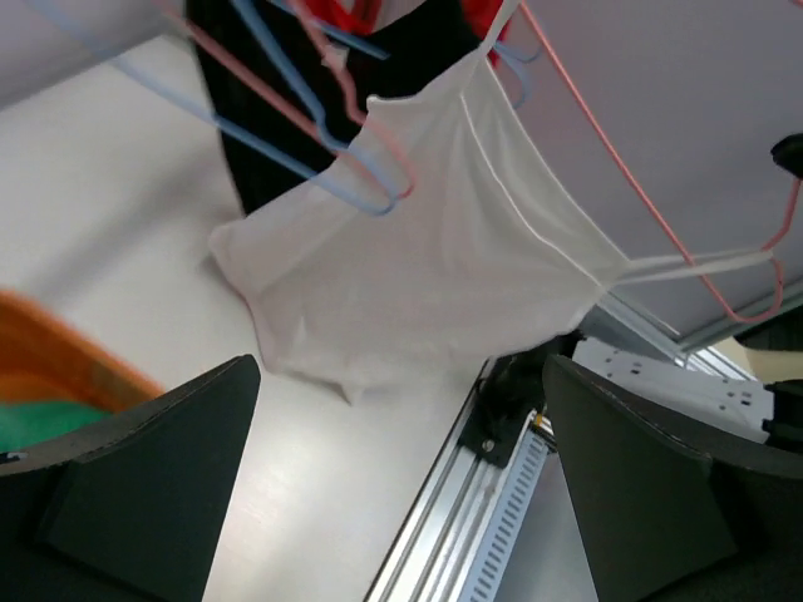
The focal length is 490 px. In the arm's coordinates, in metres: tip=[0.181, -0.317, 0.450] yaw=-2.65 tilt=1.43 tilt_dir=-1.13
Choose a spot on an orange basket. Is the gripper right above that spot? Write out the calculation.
Orange basket: pixel (48, 363)
Where the gripper would land: (274, 530)
Error right in the picture ≈ -0.221 m
Error up in the picture ≈ 0.118 m
Picture right, in the arm's axes = (cos(yaw), sin(yaw)) = (cos(-2.65), sin(-2.65)) = (-0.882, -0.472)
Picture up, in the arm's axes = (-sin(yaw), cos(yaw)) = (0.472, -0.882)
Move = error right · picture right + error up · picture up = -0.221 · (-0.882, -0.472) + 0.118 · (0.472, -0.882) = (0.251, 0.000) m
Target = tip + move = (0.181, -0.317) + (0.251, 0.000) = (0.432, -0.317) m
Length of the move = √(0.251² + 0.000²) = 0.251 m
Lined up (within 0.02 m)? 0.251 ≥ 0.02, so no
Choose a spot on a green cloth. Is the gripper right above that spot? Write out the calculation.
Green cloth: pixel (34, 423)
Where the gripper would land: (274, 530)
Error right in the picture ≈ -0.224 m
Error up in the picture ≈ 0.071 m
Picture right, in the arm's axes = (cos(yaw), sin(yaw)) = (cos(-2.65), sin(-2.65)) = (-0.882, -0.472)
Picture up, in the arm's axes = (-sin(yaw), cos(yaw)) = (0.472, -0.882)
Move = error right · picture right + error up · picture up = -0.224 · (-0.882, -0.472) + 0.071 · (0.472, -0.882) = (0.231, 0.043) m
Target = tip + move = (0.181, -0.317) + (0.231, 0.043) = (0.412, -0.274) m
Length of the move = √(0.231² + 0.043²) = 0.235 m
Lined up (within 0.02 m)? 0.235 ≥ 0.02, so no
